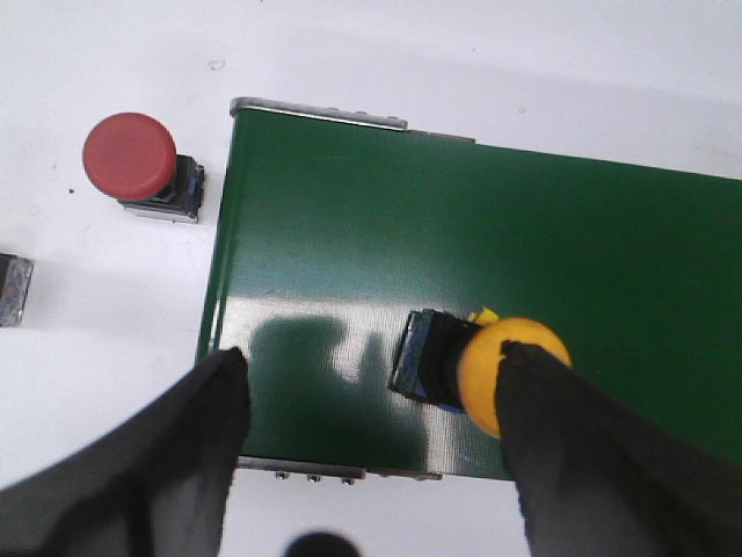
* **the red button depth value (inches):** 10
